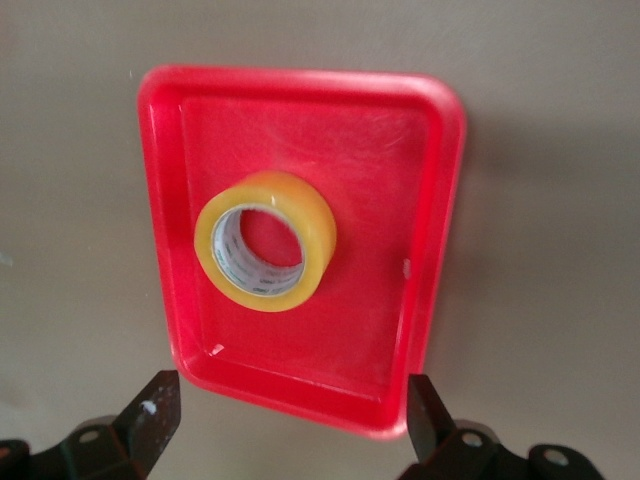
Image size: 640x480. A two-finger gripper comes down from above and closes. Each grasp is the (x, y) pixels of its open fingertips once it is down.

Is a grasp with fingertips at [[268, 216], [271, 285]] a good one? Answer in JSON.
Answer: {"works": false, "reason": "too_narrow"}

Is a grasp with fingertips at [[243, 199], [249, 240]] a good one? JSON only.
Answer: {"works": false, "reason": "too_narrow"}

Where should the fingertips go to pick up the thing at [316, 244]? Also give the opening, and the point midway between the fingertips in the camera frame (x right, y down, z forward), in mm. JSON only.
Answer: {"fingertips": [[221, 179], [253, 217]], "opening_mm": 44, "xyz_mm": [-76, -38, 347]}

